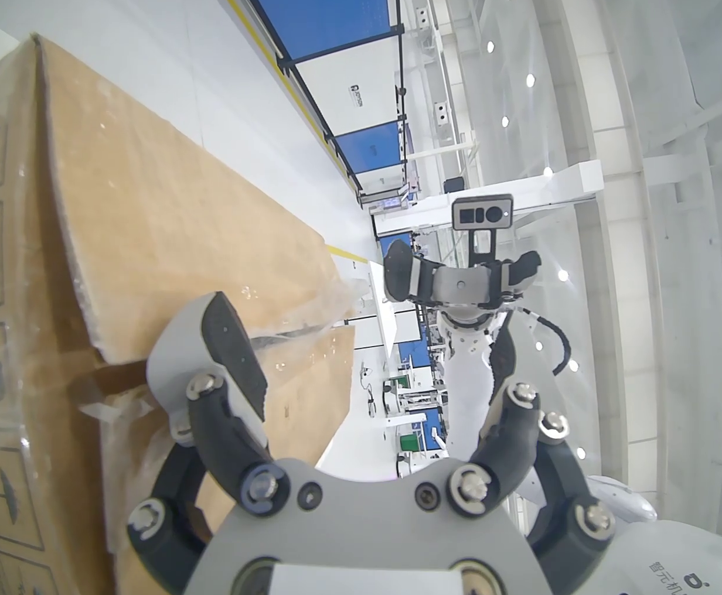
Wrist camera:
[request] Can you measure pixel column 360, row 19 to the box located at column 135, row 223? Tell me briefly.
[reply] 2874 mm
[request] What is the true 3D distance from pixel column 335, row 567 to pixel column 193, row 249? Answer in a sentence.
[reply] That's roughly 137 mm.
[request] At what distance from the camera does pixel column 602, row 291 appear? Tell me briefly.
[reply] 4165 mm.
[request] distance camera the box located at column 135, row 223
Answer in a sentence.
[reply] That's 109 mm.
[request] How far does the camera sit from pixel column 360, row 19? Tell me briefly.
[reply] Maybe 2051 mm.
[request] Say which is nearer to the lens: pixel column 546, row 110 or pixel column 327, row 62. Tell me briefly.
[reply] Should be pixel column 327, row 62.
